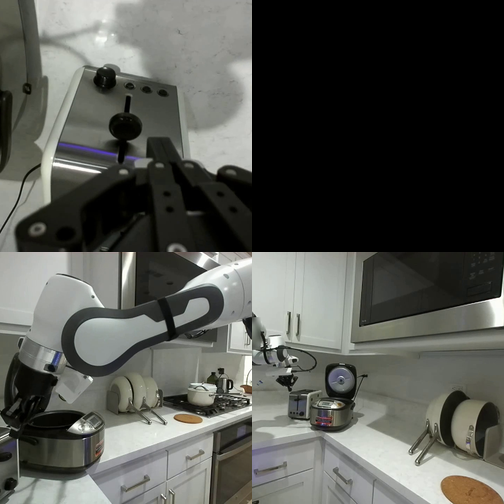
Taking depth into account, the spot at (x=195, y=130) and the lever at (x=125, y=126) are 24.0 centimeters apart.
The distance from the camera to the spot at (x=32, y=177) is 59.6 centimeters.
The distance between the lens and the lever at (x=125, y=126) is 24.3 centimeters.
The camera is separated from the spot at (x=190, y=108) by 41.7 centimeters.
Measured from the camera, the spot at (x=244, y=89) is 38.6 centimeters away.
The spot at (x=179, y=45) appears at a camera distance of 34.4 centimeters.
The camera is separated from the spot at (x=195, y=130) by 45.1 centimeters.
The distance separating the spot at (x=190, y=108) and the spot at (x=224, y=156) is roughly 13.8 centimeters.
